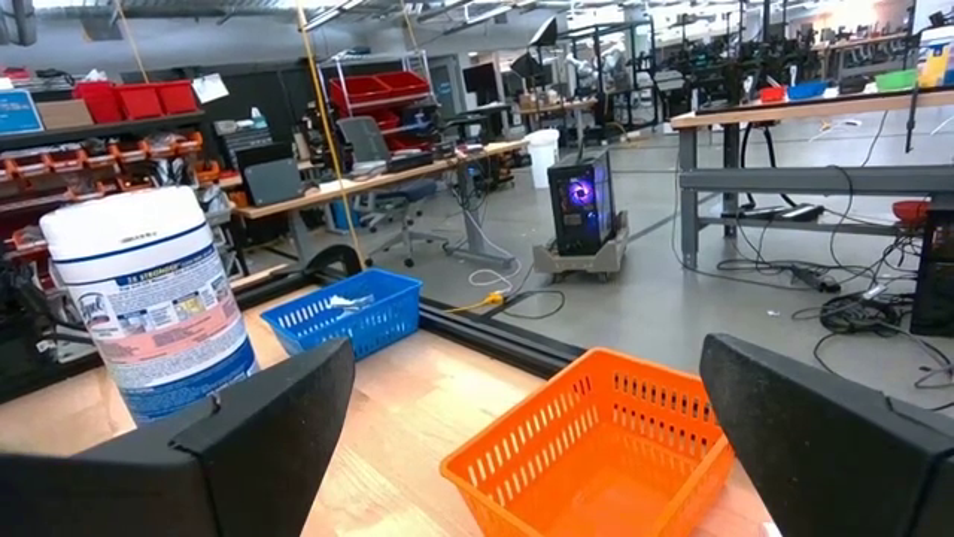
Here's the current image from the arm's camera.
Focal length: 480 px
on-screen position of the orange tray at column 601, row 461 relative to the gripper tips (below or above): below
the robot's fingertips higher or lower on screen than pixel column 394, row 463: higher
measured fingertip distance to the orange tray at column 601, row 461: 248 mm
